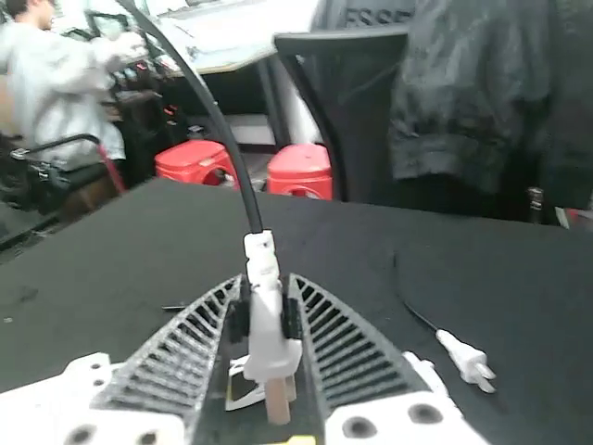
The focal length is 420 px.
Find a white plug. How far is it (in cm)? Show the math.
Position in the image: (468, 359)
Edges: (457, 366), (481, 351)
Size in pixels = √((481 − 457)² + (366 − 351)²) = 28 px
Real size ≈ 1.9 cm
Distance = focal length × real size ÷ size in pixels = 420 × 1.9 ÷ 28 = 28.5 cm
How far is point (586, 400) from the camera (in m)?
0.252
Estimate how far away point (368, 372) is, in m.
0.090
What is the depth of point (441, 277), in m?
0.367
